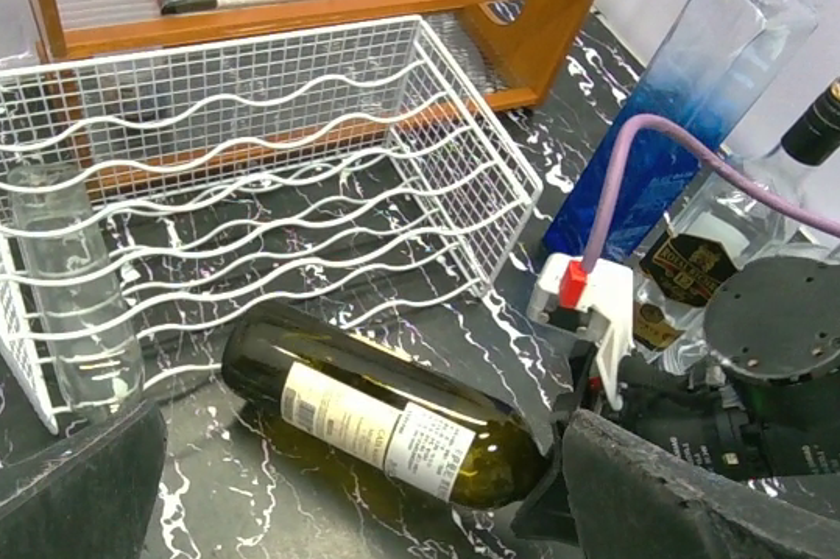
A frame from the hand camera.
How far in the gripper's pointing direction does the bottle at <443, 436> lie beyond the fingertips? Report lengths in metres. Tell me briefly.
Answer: Approx. 0.132 meters.
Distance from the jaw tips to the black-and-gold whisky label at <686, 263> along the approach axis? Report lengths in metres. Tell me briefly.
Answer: 0.271 meters along the approach axis.
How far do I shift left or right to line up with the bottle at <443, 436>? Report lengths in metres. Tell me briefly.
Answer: Best guess: 0.047 meters to the right.
